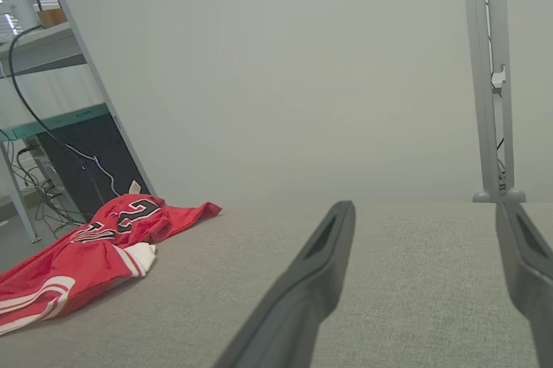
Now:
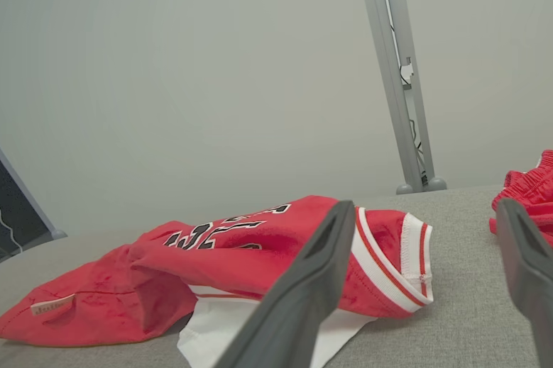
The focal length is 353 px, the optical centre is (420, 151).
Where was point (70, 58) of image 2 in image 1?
[192, 47]
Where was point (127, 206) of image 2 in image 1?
[224, 184]
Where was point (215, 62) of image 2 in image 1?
[316, 59]
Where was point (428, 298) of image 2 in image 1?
hidden
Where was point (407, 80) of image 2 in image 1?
[497, 86]
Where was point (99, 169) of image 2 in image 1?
[204, 148]
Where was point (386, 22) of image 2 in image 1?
[483, 29]
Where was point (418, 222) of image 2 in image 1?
hidden
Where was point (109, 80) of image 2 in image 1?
[223, 69]
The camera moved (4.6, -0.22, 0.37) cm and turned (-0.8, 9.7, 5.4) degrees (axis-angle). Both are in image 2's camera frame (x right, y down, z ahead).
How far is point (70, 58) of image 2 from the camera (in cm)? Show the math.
In image 1: (192, 47)
Lens distortion: too large to triangulate
Estimated depth ≈ 71.2 cm
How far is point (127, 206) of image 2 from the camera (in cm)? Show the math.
In image 1: (224, 184)
Lens distortion: too large to triangulate
Estimated depth ≈ 86.3 cm
